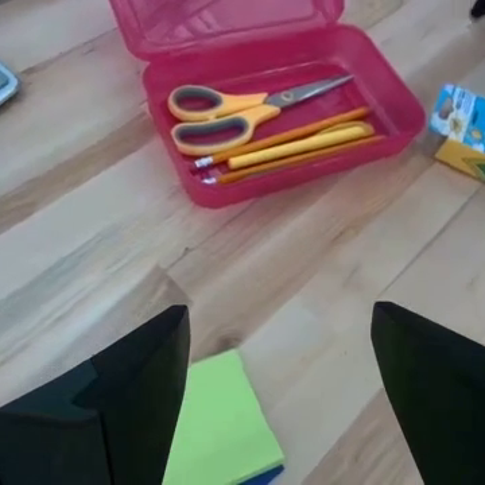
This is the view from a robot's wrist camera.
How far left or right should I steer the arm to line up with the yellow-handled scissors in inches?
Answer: left by 0.4
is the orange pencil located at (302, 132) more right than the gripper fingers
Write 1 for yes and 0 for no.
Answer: 1
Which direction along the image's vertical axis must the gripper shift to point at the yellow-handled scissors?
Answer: up
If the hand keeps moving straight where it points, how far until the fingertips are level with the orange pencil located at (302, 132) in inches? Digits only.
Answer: 12.0
